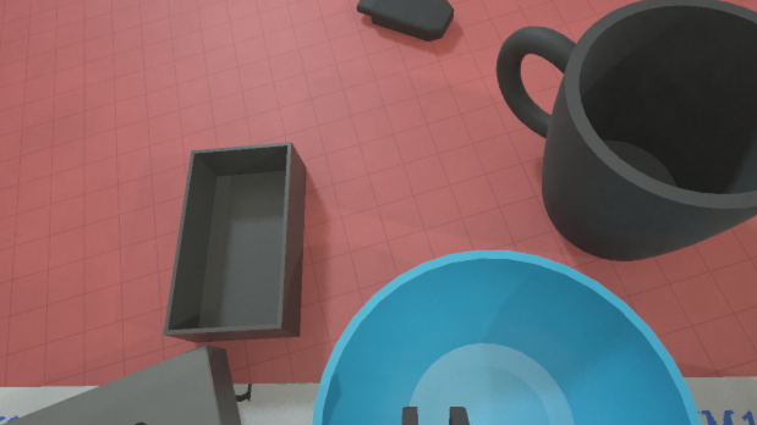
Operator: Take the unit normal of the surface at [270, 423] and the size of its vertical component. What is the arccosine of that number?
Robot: 0°
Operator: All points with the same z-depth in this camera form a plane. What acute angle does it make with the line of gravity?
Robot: 67°
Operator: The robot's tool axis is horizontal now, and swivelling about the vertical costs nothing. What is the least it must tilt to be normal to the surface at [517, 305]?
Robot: 37°
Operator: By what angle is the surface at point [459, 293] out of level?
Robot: 58°
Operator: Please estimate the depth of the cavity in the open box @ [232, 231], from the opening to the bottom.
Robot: 0.9 in
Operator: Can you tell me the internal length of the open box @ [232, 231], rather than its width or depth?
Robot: 3.0 in
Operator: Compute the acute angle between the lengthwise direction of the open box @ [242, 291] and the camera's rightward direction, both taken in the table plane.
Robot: 88°
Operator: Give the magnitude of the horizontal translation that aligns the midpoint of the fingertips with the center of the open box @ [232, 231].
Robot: 4.2 in
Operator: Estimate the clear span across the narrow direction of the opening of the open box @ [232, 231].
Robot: 1.7 in
